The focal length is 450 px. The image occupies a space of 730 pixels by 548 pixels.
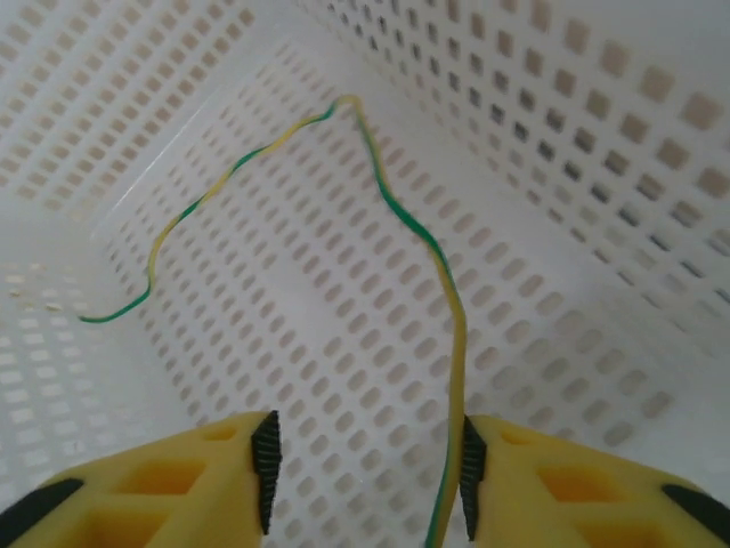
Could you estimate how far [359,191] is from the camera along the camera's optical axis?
211 mm

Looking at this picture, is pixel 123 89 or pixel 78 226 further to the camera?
pixel 78 226

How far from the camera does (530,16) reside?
4.14 inches

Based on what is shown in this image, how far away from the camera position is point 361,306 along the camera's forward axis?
0.654ft

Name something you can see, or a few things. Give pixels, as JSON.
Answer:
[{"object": "green-yellow cable", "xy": [428, 240]}]

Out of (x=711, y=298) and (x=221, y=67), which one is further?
(x=221, y=67)

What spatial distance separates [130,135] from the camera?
25.7 centimetres

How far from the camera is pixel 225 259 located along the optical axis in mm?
236

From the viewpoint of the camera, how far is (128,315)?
0.837ft

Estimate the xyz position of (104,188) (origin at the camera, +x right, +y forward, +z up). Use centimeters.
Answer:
(-15.6, 26.8, 5.1)

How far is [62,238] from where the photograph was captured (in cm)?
26.9

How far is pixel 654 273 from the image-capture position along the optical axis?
13.1 centimetres

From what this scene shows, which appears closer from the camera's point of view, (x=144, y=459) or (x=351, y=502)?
(x=144, y=459)

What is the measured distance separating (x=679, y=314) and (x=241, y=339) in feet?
0.59

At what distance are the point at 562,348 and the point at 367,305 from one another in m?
0.08

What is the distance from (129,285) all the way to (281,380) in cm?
12.0

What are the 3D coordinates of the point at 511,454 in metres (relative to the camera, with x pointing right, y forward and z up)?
(0.024, 0.073, -0.029)

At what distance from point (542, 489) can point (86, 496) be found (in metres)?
0.06
